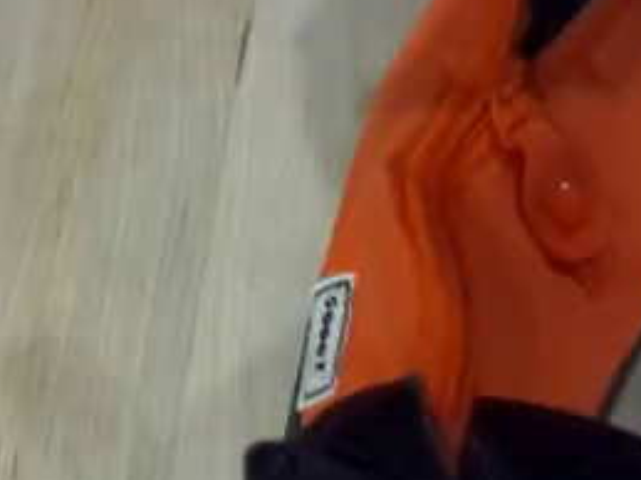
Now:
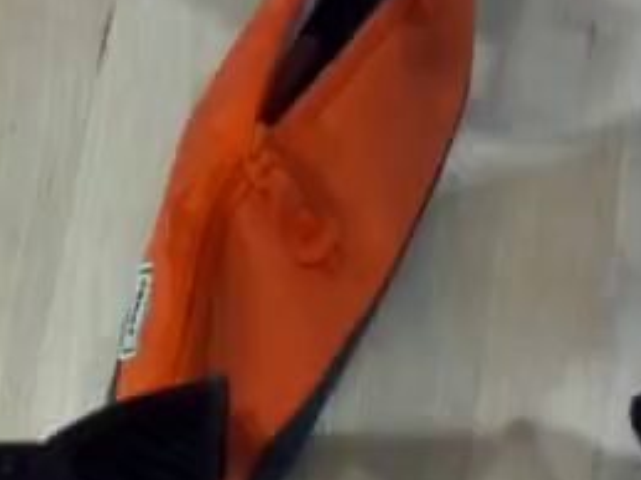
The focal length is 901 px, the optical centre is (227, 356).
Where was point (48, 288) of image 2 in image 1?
[184, 345]
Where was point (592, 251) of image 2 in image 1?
out of view
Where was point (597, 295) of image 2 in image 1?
out of view
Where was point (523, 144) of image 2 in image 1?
out of view
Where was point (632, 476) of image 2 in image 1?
out of view
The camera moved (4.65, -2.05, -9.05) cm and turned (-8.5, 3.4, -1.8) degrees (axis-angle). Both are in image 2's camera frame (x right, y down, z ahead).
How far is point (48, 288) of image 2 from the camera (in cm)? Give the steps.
Match in image 1: (184, 345)
Lens distortion: small
Without the rotation = (184, 345) rotated by (8.5, -3.4, 1.8) degrees = (132, 207)
Shift in x = 132 − 48 = 84 px
Pixels from centre = 132 − 227 = -95 px
Depth = (focal length × move right − pixels from centre × move ahead) / shift = (901 × 4.65 − (-95) × (-9.05)) / 84 = (4189.65 − 859.75) / 84 = 3329.9 / 84 = 39.6 cm
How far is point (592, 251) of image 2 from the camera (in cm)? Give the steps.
Match in image 1: out of view, so can't triangulate
Estimated depth ≈ 36.8 cm
